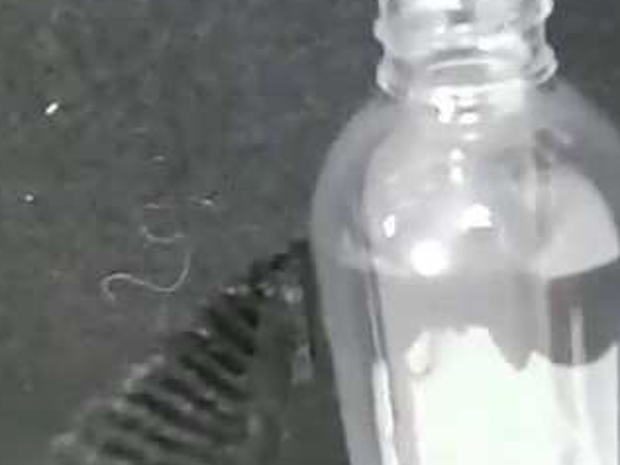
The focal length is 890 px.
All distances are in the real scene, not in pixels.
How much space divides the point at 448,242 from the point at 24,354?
7.6cm

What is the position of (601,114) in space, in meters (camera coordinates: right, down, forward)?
(0.041, -0.016, 0.121)

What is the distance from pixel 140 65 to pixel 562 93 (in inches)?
2.29

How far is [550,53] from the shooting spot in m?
0.115

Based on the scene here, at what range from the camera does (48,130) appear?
0.433 feet

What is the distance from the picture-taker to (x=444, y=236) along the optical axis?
11.8cm

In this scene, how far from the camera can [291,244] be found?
0.138 m

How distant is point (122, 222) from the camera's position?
0.139 metres

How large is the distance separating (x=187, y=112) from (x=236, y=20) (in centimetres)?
1.6

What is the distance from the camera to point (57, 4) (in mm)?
122

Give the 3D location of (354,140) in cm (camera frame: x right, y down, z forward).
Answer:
(0.6, -1.3, 12.3)

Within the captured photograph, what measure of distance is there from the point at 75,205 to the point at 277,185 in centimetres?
3.0

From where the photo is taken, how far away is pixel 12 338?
15.3 cm

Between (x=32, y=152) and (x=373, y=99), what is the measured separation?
51 millimetres

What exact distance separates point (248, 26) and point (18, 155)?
0.040 meters

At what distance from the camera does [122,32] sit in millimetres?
123

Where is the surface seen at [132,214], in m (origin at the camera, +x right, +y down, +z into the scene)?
(-0.026, -0.003, 0.138)

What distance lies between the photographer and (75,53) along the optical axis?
0.125 meters
